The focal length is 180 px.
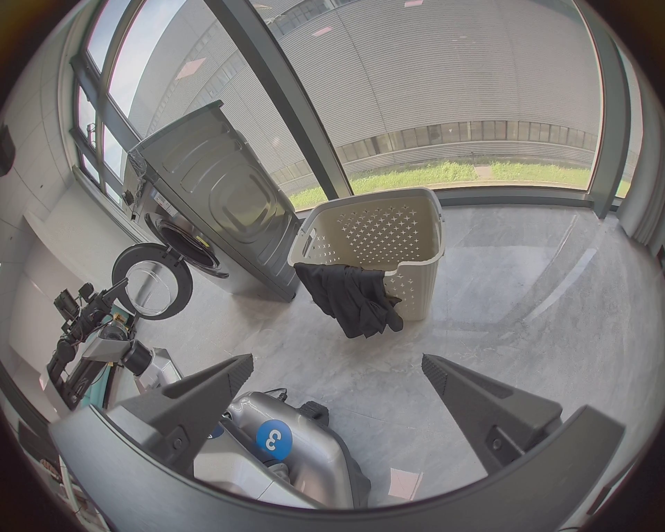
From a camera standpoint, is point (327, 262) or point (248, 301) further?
point (248, 301)

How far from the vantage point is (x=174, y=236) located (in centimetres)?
69.7

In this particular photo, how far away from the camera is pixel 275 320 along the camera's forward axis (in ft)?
2.747

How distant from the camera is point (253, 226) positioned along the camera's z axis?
64.8 centimetres

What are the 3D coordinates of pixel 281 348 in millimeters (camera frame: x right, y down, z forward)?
(-223, 361, 733)

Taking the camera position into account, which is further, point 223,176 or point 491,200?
point 491,200

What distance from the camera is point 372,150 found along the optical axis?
75.9cm

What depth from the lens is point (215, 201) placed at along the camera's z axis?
507mm

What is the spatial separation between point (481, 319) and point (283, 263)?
802 mm

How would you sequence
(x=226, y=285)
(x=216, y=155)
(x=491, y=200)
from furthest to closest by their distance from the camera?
1. (x=226, y=285)
2. (x=491, y=200)
3. (x=216, y=155)

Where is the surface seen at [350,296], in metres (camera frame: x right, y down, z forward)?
(0.041, 0.071, 0.416)

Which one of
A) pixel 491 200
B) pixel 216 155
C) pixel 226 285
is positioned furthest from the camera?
pixel 226 285

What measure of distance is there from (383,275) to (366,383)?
39.6cm

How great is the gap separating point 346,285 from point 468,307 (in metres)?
0.455

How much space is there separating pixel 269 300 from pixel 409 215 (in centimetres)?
79.3

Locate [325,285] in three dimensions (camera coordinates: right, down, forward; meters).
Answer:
(-0.017, 0.046, 0.425)

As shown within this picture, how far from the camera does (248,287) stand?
2.702 ft

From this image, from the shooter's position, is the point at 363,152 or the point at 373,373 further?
the point at 363,152

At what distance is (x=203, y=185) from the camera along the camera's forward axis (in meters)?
0.465

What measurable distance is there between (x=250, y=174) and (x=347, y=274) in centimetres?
56.7

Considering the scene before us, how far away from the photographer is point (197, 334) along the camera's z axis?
1.053 meters

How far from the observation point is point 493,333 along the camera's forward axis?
0.431 metres

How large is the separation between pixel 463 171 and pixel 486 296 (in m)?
0.594
